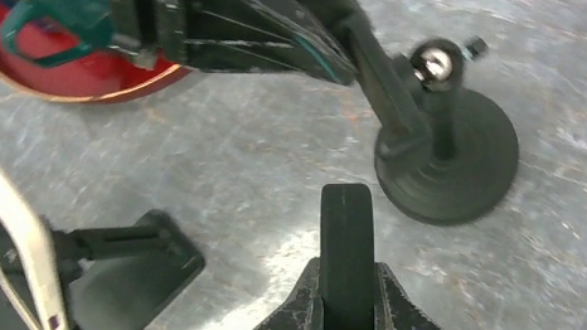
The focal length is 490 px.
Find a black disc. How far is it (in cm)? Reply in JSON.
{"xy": [441, 192], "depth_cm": 38.1}
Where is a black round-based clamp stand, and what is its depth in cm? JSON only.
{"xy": [469, 171], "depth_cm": 38.1}
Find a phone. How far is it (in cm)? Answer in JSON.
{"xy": [13, 234], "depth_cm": 22.7}
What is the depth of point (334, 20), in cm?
22.3
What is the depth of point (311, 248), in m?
0.40
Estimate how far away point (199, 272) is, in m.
0.40
